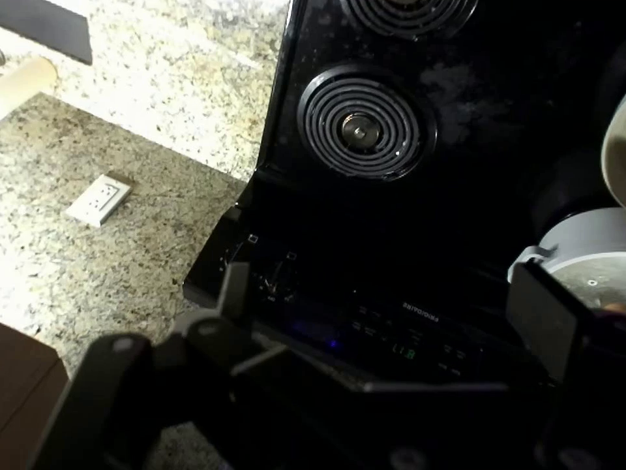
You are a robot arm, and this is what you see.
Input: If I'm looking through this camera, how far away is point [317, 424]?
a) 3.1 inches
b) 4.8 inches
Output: a
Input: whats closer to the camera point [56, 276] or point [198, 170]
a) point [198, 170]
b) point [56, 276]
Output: b
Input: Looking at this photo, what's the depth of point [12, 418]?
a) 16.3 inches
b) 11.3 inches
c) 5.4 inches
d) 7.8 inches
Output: a
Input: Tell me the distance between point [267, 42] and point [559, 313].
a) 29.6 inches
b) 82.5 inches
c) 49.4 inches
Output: a
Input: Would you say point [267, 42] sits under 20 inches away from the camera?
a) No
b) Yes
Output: a
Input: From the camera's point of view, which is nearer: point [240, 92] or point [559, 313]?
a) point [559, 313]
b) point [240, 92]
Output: a
